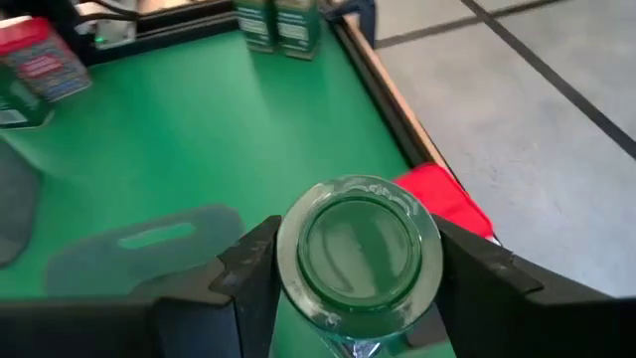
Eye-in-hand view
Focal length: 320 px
Camera-to-point at (605, 83) range?
1: 63.8 cm
2: 152.3 cm
3: 98.6 cm
4: 41.3 cm
2: 152.3 cm
At what distance from the camera does the point at (437, 74) appear?
1: 304.7 cm
2: 162.5 cm
2: 162.5 cm
Range to the point at (495, 214)?
1: 119.3 cm
2: 820.7 cm
3: 226.9 cm
4: 431.5 cm
1: 119.3 cm
Give the depth of the point at (324, 60) relative to the camera.
1: 82.5 cm
2: 43.9 cm
2: 43.9 cm
For this image, determine the depth of the point at (269, 236).
1: 4.5 cm
2: 8.7 cm
3: 16.9 cm
2: 8.7 cm
Which has the lower depth value, the point at (462, 101) or the point at (328, 272)?
1: the point at (462, 101)
2: the point at (328, 272)
2: the point at (328, 272)
